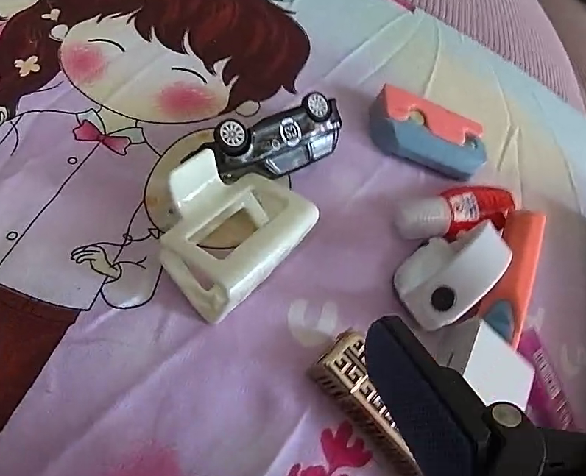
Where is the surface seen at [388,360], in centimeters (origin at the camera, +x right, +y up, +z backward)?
(2.5, -3.0, -10.9)

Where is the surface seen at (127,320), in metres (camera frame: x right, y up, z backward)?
(-0.057, -0.030, -0.150)

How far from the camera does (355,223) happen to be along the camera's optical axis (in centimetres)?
20.7

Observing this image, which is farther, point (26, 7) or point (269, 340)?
point (26, 7)

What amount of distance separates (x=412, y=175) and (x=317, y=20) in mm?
122

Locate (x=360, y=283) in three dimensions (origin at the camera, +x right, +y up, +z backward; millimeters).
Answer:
(29, -20, -193)

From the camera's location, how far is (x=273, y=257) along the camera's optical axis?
152 millimetres

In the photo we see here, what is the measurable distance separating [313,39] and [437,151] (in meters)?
0.10

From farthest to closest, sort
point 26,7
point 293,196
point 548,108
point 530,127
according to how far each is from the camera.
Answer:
1. point 548,108
2. point 530,127
3. point 26,7
4. point 293,196

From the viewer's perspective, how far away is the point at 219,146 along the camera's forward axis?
166mm

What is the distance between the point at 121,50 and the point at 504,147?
24.6cm

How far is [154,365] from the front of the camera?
146 mm

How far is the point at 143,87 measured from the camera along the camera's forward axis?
0.20 metres

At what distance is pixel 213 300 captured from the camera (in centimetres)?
14.8

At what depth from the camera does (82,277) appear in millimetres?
150

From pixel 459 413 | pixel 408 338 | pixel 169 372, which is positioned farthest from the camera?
pixel 169 372

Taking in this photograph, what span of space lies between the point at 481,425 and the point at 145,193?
0.15 meters

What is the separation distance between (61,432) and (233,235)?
89 millimetres

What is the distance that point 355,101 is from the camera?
24.4cm

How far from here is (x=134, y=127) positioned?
7.48 inches

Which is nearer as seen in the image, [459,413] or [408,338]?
[459,413]

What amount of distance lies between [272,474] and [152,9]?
0.24 metres

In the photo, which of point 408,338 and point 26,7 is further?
point 26,7
